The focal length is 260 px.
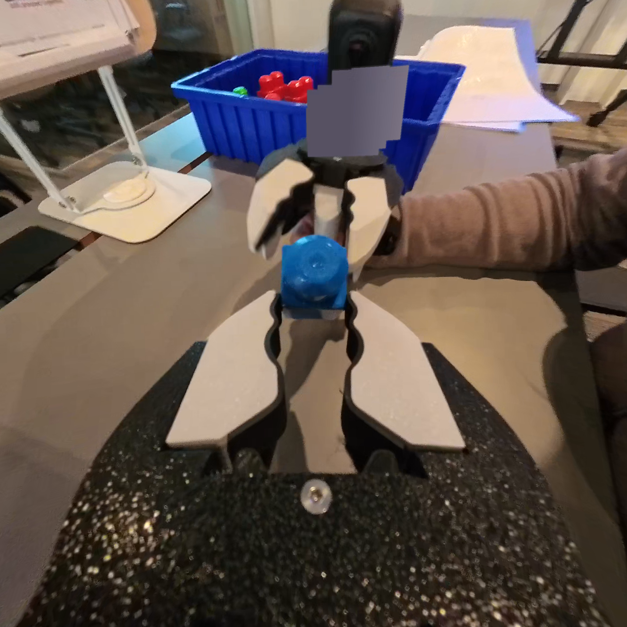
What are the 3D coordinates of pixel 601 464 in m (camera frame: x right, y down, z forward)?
(0.214, 0.112, 0.196)

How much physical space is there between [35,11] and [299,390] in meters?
0.462

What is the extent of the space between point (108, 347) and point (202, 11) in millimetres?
4414

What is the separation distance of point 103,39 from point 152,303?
30.9 cm

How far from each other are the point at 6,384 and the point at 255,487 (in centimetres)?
33.1

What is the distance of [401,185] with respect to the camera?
186 mm

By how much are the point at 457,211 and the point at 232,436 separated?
309mm

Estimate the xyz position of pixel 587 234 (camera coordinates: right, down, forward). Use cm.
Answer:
(27.7, -8.0, 26.6)

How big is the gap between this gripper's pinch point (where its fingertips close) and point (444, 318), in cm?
18.9

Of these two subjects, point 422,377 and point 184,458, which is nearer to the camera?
point 184,458

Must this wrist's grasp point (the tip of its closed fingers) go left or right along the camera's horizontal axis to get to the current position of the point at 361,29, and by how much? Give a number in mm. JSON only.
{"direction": "right", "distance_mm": 29}

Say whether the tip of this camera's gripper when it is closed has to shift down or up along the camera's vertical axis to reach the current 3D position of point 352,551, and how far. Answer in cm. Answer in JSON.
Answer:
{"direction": "down", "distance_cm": 4.8}

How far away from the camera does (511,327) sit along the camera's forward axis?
10.49 inches

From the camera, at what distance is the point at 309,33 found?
321.9 cm

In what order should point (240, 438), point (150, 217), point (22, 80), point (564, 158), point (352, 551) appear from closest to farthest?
point (352, 551) → point (240, 438) → point (22, 80) → point (150, 217) → point (564, 158)

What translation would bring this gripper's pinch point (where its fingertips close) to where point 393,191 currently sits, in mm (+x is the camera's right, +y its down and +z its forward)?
(54, -75, 35)

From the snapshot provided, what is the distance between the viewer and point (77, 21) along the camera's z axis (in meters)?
0.295

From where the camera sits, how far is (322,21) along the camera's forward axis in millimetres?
3090

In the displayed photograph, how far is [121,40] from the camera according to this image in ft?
1.033

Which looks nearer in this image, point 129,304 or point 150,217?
point 129,304

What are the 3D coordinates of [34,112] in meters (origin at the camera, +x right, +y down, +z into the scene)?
(-2.236, -1.610, 2.110)

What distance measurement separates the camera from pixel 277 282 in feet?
1.010

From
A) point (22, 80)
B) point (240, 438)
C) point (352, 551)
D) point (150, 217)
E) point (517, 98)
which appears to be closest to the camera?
point (352, 551)

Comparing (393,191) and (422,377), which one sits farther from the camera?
(393,191)

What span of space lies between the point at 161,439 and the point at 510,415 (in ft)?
0.845

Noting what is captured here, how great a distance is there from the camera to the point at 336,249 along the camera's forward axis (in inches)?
4.26

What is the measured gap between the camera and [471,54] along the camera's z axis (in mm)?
697
